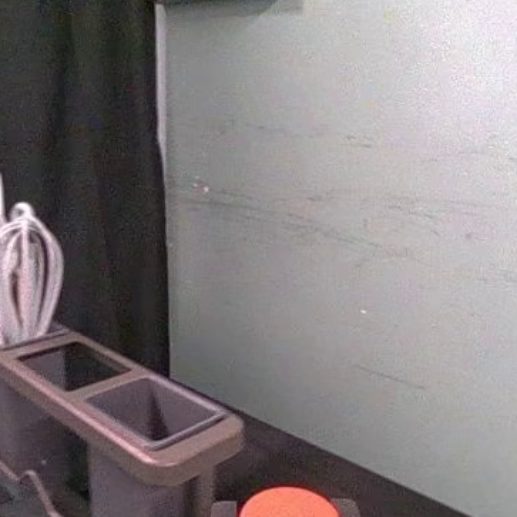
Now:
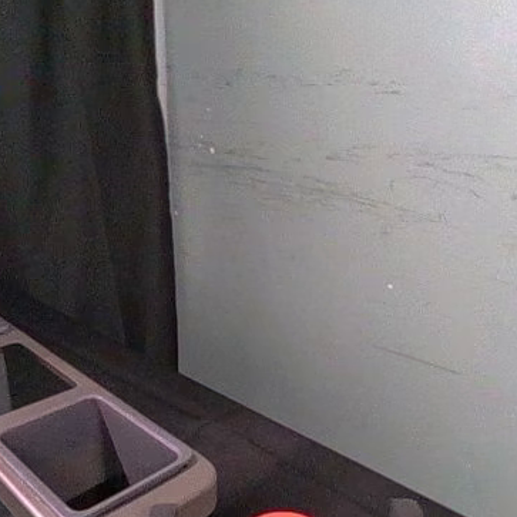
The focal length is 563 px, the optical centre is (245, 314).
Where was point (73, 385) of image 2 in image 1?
[128, 370]
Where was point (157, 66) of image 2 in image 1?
[158, 114]
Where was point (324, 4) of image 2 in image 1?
[307, 70]
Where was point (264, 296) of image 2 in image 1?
[251, 320]
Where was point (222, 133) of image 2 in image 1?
[216, 174]
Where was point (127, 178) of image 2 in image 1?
[128, 212]
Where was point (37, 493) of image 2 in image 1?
[123, 432]
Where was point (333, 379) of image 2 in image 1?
[314, 395]
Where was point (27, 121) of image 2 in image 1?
[41, 160]
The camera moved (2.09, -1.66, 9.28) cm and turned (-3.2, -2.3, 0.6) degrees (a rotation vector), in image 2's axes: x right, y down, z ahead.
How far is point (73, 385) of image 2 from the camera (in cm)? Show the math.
In image 1: (128, 370)
Lens distortion: small
With the camera's turn undone = (128, 370) rotated by (3.2, 2.3, -0.6) degrees = (152, 339)
Disparity in x = 152 − 73 = 79 px
Pixels from centre = 152 − 245 = -93 px
Depth = (focal length × move right − pixels from centre × move ahead) ÷ disparity = (563 × 2.09 − (-93) × 9.28) ÷ 79 = (1176.67 − (-863.04)) ÷ 79 = 2039.71 ÷ 79 = 25.8 cm
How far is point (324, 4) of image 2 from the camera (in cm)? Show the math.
In image 1: (307, 70)
Lens distortion: small
With the camera's turn undone = (307, 70) rotated by (3.2, 2.3, -0.6) degrees = (329, 29)
Disparity in y = 29 − 4 = 25 px
Pixels from centre = 29 − 314 = -285 px
Depth = (focal length × move down − pixels from centre × move ahead) ÷ disparity = (563 × (-1.66) − (-285) × 9.28) ÷ 25 = (-934.58 − (-2644.8)) ÷ 25 = 1710.22 ÷ 25 = 68.4 cm
